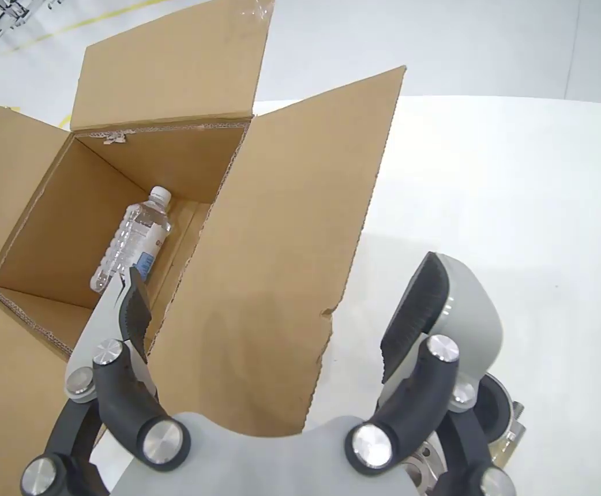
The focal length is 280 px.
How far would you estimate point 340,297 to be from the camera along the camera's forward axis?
134 millimetres

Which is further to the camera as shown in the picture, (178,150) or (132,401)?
(178,150)

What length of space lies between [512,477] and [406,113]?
386 millimetres

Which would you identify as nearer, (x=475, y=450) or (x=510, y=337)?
(x=475, y=450)

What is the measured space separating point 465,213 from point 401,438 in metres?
0.297

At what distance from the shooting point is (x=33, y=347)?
0.722ft

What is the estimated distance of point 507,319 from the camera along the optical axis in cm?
26.6

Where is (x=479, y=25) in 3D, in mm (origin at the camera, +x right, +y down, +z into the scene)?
(816, -1001, 1227)

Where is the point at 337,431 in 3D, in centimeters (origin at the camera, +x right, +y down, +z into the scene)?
(0.8, 4.2, 6.6)

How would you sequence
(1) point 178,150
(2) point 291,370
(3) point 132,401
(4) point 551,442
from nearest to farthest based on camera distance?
(3) point 132,401 < (2) point 291,370 < (4) point 551,442 < (1) point 178,150

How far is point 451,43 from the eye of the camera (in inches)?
48.46

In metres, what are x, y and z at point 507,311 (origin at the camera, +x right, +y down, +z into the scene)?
(0.187, 0.059, 0.268)

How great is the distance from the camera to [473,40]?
3.964ft

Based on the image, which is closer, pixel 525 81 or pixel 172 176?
pixel 172 176

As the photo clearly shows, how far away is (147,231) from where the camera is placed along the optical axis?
0.393 metres

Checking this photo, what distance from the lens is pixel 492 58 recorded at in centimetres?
114.9

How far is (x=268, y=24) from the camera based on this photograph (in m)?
0.230

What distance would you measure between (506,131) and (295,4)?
1.957m

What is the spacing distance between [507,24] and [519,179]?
1.440 metres

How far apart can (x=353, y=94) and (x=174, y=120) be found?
0.190m

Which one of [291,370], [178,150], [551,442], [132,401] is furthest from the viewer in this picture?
[178,150]

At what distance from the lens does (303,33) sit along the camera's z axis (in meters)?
1.520

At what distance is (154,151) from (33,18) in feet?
17.864
